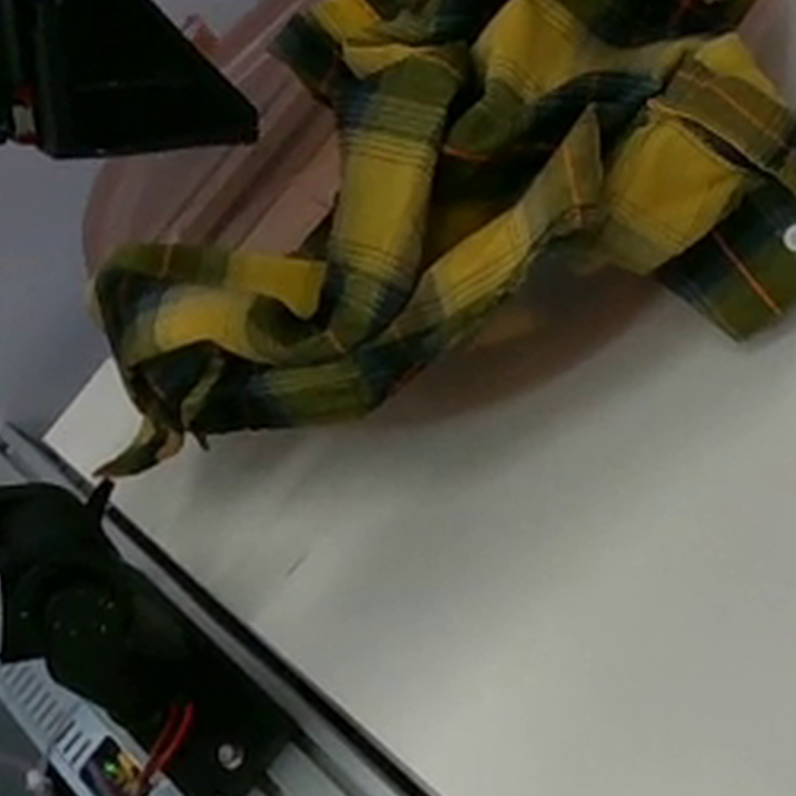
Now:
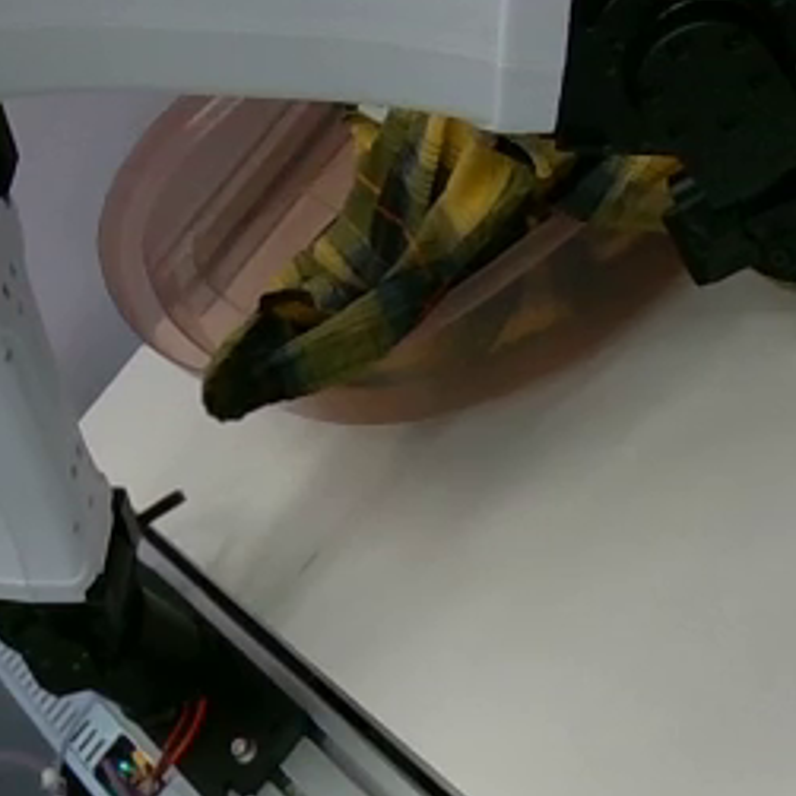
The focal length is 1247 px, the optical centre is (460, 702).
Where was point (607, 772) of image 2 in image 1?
[590, 785]
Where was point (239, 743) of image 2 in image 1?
[226, 749]
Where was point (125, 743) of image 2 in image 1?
[110, 745]
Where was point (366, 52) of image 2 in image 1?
moved
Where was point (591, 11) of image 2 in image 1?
moved
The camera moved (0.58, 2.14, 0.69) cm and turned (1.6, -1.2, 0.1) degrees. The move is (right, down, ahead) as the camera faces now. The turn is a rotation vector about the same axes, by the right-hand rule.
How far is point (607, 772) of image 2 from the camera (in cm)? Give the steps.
Match in image 1: (590, 785)
Lens distortion: small
Without the rotation = (590, 785) rotated by (-1.6, 1.2, -0.1) degrees = (617, 820)
Shift in y = 820 - 772 = 48 px
Pixels from centre = 820 - 702 = 118 px
Depth = (focal length · move down - pixels from centre · move ahead) / shift = (1247 · 2.14 - 118 · 0.69) / 48 = (2668.58 - 81.42) / 48 = 2587.16 / 48 = 53.9 cm
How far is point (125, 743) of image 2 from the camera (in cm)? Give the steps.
Match in image 1: (110, 745)
Lens distortion: small
Without the rotation = (110, 745) rotated by (-1.6, 1.2, -0.1) degrees = (138, 780)
Shift in y = 780 - 743 = 37 px
Pixels from centre = 780 - 702 = 78 px
Depth = (focal length · move down - pixels from centre · move ahead) / shift = (1247 · 2.14 - 78 · 0.69) / 37 = (2668.58 - 53.82) / 37 = 2614.76 / 37 = 70.7 cm
